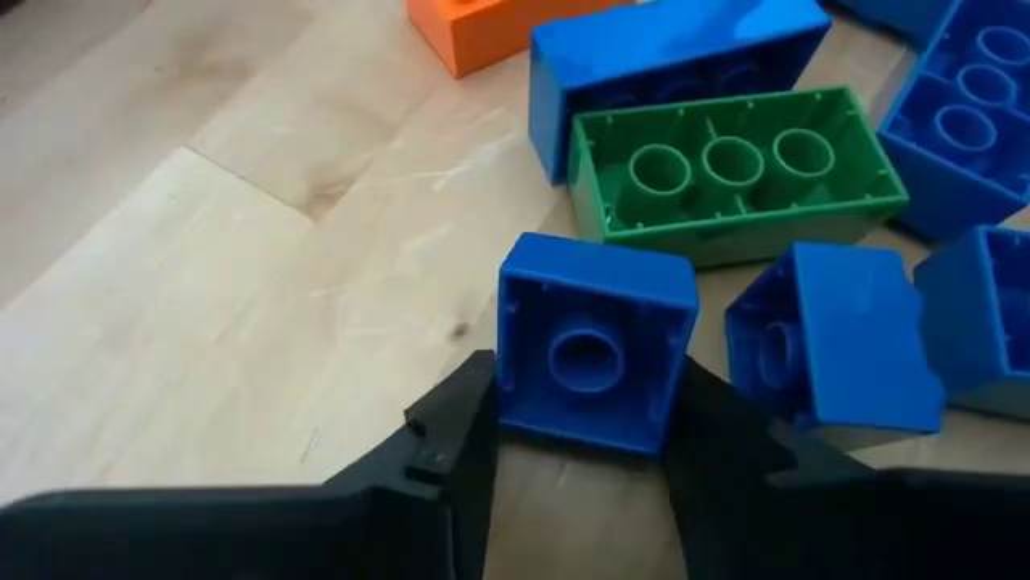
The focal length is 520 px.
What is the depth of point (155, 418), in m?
0.11
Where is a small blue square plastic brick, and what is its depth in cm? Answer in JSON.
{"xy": [599, 300], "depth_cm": 9.1}
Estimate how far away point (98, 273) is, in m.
0.12
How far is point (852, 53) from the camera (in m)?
0.15
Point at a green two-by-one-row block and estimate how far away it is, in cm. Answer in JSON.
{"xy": [710, 179], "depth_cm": 10.9}
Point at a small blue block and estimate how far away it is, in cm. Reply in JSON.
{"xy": [974, 274], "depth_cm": 10.2}
